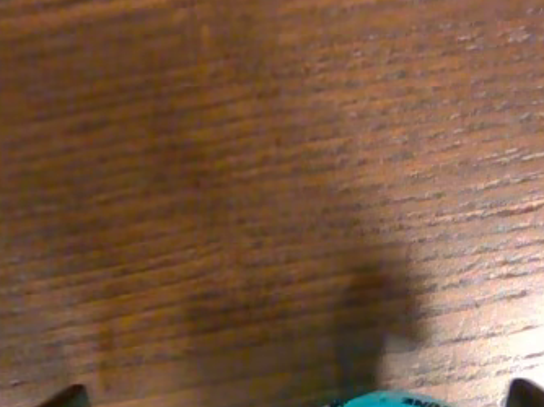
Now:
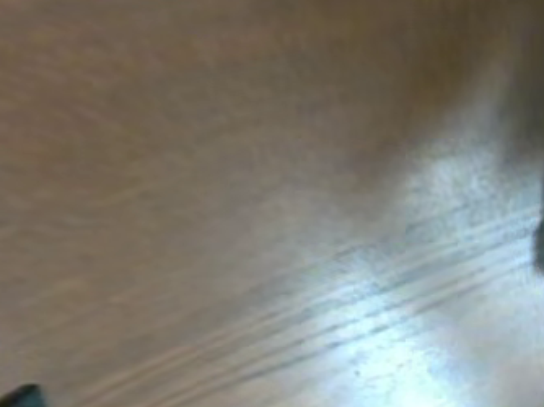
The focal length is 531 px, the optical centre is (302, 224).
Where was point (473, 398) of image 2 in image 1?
out of view
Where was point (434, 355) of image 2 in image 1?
out of view
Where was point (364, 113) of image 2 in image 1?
out of view
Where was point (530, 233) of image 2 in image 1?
out of view
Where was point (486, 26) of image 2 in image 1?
out of view
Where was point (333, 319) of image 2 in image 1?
out of view
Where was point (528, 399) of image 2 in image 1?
out of view
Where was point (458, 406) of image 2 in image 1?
out of view
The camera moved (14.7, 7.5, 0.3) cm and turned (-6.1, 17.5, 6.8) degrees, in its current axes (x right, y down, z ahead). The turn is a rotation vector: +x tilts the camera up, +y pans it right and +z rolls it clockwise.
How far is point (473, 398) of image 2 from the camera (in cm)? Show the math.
Match in image 1: out of view, so can't triangulate
Depth ≈ 30.4 cm
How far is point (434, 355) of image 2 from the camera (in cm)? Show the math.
Match in image 1: out of view, so can't triangulate
Depth ≈ 27.6 cm
